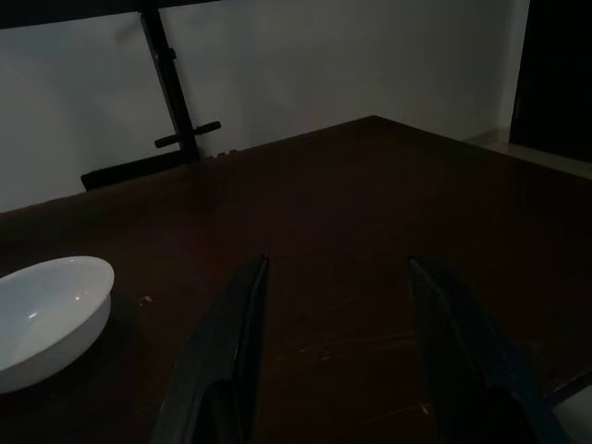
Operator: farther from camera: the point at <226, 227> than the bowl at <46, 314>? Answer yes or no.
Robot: Yes.
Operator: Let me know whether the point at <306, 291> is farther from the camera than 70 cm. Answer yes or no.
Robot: No.
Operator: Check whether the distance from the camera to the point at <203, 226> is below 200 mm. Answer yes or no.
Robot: No.
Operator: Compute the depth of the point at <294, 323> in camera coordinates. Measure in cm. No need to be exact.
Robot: 28 cm.
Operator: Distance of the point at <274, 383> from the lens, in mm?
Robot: 239 mm.
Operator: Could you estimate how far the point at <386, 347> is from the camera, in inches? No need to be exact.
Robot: 10 in.
